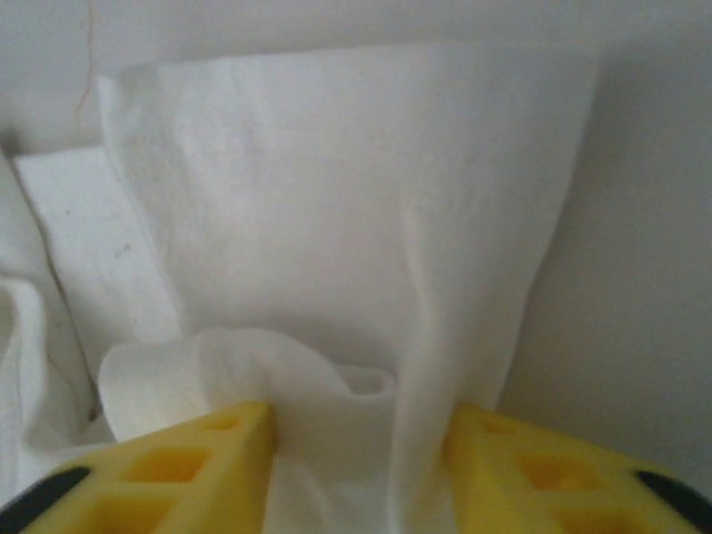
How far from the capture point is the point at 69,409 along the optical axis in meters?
0.150

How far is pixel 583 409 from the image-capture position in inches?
3.37

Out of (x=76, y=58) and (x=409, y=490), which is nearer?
(x=409, y=490)

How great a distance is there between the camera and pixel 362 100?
8.1 centimetres

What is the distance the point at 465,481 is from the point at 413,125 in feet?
0.201

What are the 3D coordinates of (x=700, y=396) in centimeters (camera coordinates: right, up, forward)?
(6.0, -2.2, 7.5)

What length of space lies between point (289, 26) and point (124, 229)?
0.268ft

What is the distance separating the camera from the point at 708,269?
6.9 cm

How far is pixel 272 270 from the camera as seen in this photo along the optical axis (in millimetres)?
103

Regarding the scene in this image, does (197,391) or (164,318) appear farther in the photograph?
(164,318)

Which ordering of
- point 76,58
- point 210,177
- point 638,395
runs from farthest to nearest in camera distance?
point 76,58 > point 210,177 > point 638,395

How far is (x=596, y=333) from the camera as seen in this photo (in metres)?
0.080

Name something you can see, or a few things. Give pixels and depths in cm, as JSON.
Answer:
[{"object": "t-shirt", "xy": [335, 189], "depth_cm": 9.0}]

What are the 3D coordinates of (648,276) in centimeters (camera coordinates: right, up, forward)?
(5.0, -0.2, 7.4)

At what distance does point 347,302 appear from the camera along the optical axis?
9.7 cm

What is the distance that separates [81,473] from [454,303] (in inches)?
2.60

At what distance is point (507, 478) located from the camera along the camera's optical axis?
63mm

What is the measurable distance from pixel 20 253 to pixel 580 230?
0.177m
